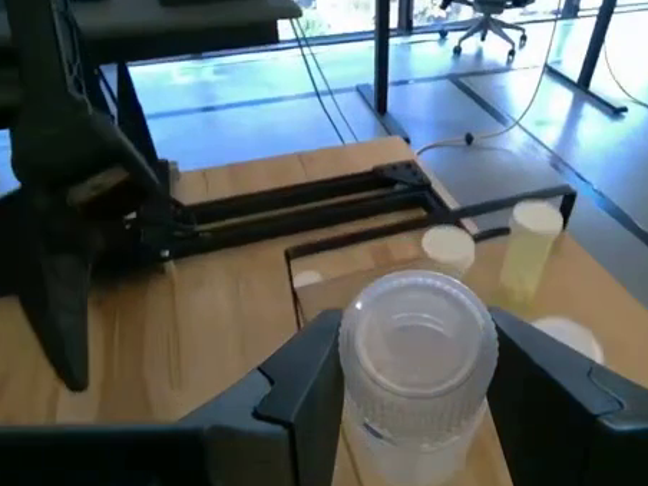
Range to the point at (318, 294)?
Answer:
29.1 cm
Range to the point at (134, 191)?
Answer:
24.3 cm
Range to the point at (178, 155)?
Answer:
245.5 cm
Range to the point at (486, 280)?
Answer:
29.1 cm
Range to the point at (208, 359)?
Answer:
43.8 cm
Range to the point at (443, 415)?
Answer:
8.2 cm
